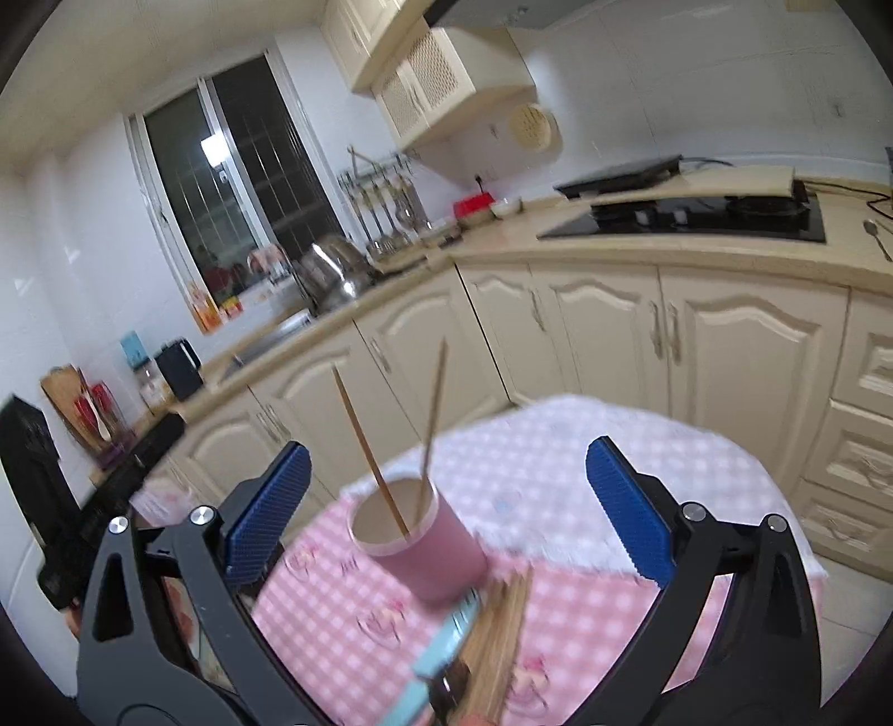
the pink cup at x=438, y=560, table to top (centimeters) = 10.9
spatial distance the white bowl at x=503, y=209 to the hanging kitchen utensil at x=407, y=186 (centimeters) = 54.5
